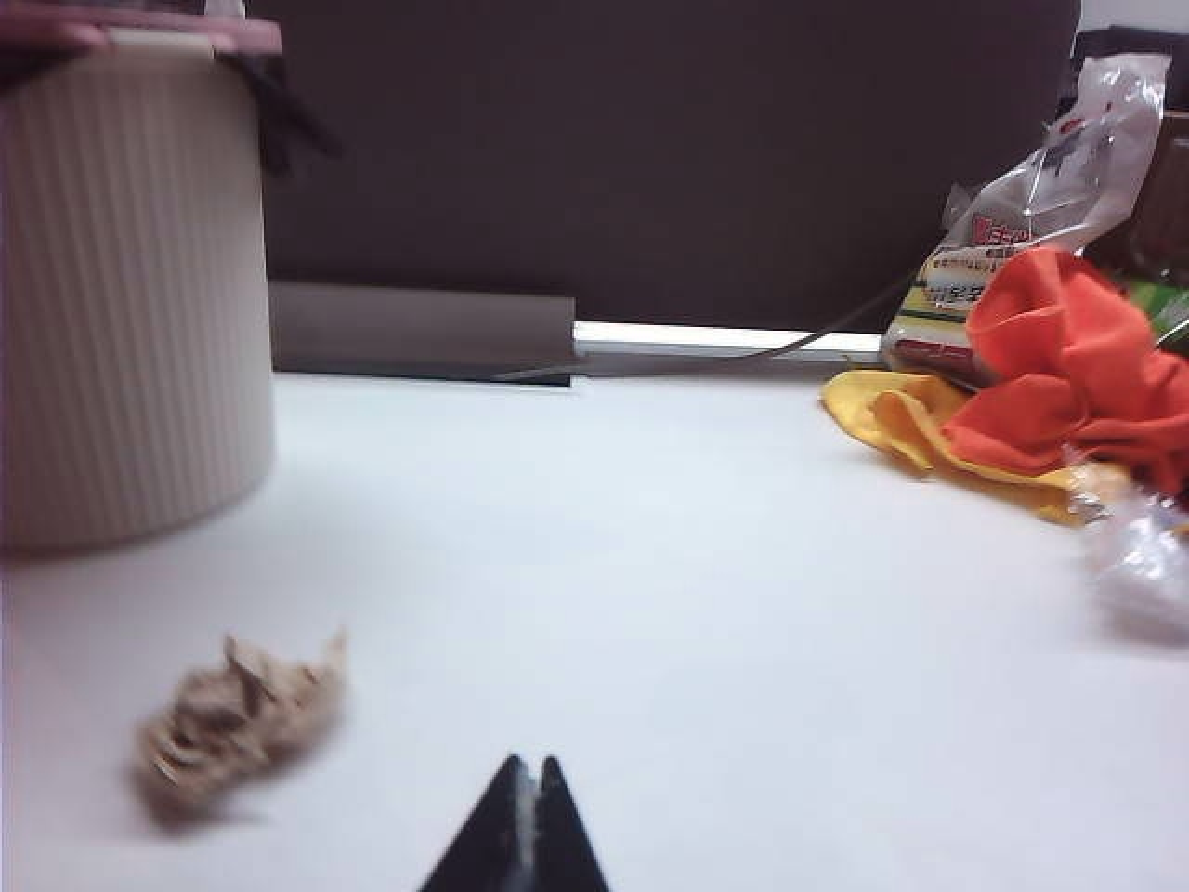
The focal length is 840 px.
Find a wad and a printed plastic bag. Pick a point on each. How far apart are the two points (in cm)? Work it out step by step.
Wad: at (240, 716), depth: about 32.3 cm
Printed plastic bag: at (1041, 205), depth: about 67.1 cm
Gap across the image: about 56.5 cm
Depth gap = 67.1 - 32.3 = 34.8 cm
Distance = sqrt(gap across the image^2 + depth gap^2) = sqrt(56.5^2 + 34.8^2) = 66.4 cm
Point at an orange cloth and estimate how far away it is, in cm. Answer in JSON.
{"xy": [1067, 370], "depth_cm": 58.0}
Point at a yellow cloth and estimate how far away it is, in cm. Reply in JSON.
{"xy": [909, 417], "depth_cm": 60.7}
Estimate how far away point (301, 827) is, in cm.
30.0
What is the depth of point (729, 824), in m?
0.31
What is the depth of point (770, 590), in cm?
44.8
